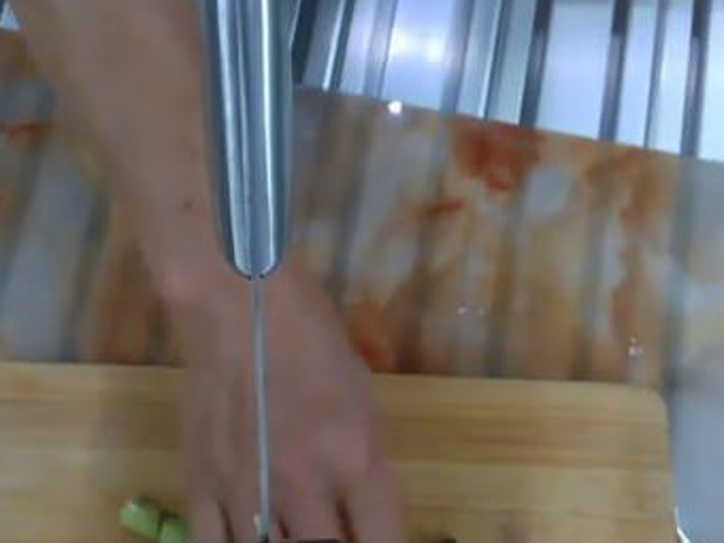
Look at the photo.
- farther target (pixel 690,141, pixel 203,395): pixel 690,141
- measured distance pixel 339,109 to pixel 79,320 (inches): 6.6
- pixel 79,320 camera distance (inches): 17.8
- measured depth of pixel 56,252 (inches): 18.2
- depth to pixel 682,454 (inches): 17.9
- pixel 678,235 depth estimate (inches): 19.2
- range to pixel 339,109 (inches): 19.5
